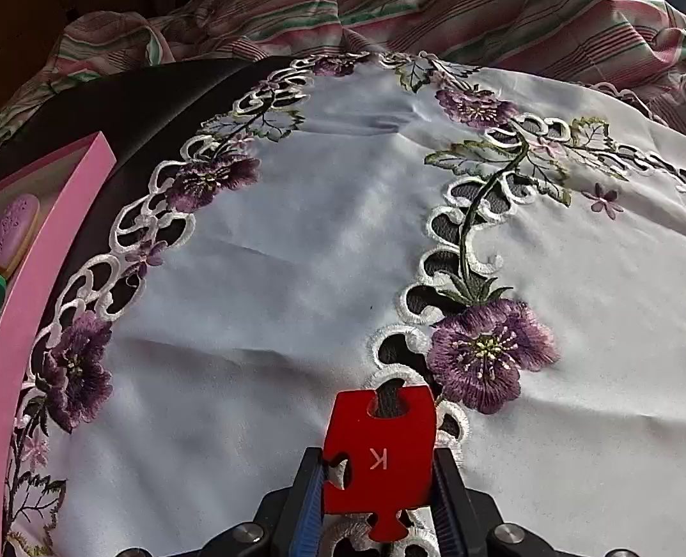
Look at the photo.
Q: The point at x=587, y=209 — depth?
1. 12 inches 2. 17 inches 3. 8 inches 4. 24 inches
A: 3
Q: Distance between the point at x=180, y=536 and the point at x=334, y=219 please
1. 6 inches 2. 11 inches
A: 1
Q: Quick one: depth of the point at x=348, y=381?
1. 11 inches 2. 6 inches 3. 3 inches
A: 2
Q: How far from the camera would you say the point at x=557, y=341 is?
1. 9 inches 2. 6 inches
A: 2
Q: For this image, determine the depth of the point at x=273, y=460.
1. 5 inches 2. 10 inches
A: 1
